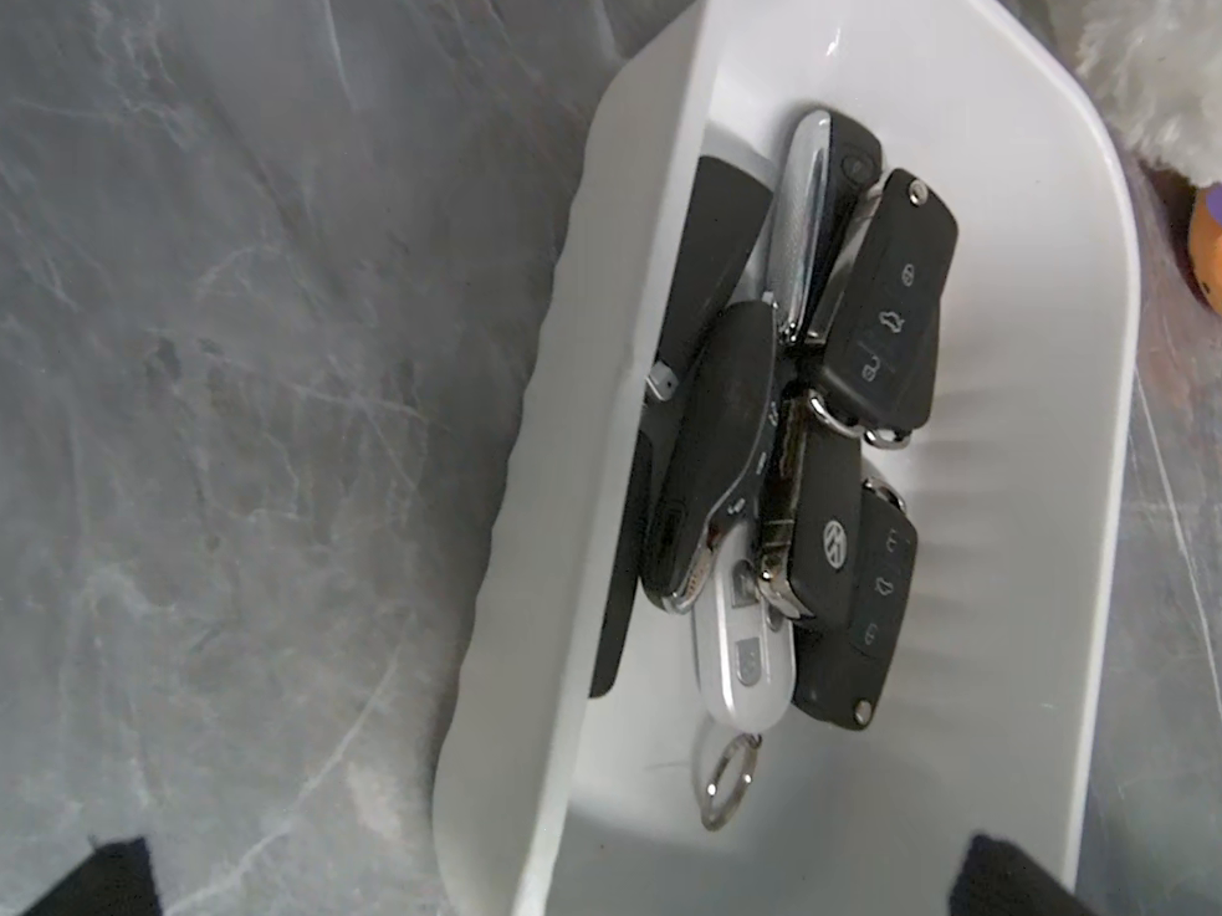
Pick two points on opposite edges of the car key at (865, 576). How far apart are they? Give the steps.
Physical size ≈ 6.7 cm
Edges: (822, 720), (891, 491)
Size in pixels = √((891 - 822)² + (720 - 491)²) = 239 px
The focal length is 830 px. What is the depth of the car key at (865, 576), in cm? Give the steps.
Distance = focal length · physical size / size in pixels = 830 · 6.7 / 239 = 23.3 cm
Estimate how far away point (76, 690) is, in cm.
15.8
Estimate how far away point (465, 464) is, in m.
0.20
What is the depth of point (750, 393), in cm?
21.0
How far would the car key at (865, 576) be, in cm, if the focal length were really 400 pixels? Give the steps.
Distance = focal length · physical size / size in pixels = 400 · 6.7 / 239 = 11.2 cm
